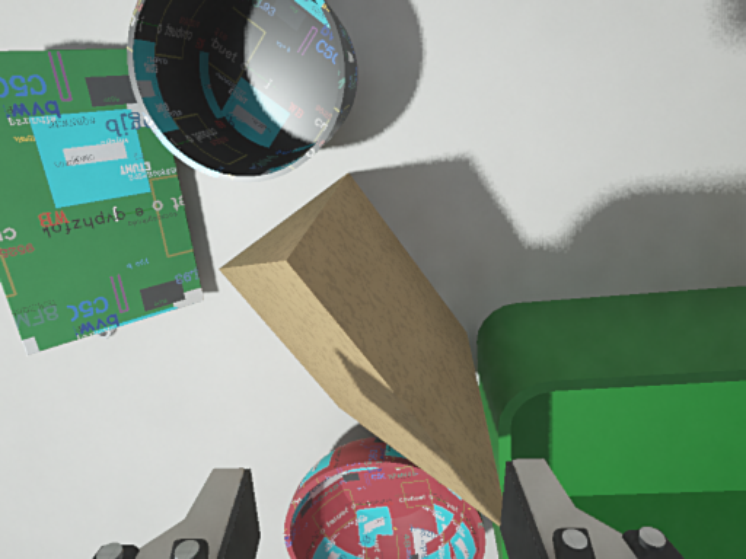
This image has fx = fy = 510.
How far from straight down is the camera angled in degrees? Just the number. 22
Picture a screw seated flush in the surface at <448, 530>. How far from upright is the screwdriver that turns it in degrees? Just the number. 54
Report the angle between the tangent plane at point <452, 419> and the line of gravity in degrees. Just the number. 0
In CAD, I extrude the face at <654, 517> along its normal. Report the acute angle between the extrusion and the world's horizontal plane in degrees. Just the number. 0
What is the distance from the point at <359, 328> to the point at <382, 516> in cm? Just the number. 23.7
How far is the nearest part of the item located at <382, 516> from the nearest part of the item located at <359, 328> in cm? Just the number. 1.1
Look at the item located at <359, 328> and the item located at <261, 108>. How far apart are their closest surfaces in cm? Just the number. 1.7
